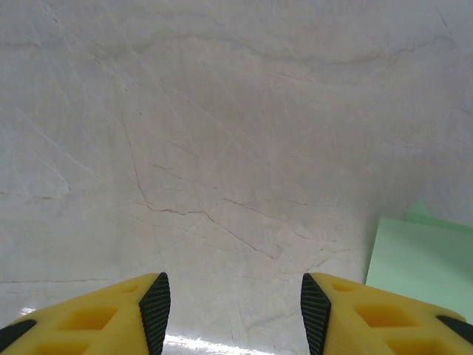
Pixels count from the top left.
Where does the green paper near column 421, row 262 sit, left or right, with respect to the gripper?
right
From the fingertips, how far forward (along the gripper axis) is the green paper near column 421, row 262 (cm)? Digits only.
10.0
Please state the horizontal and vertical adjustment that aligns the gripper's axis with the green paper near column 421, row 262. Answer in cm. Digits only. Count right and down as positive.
(14.3, 8.1)
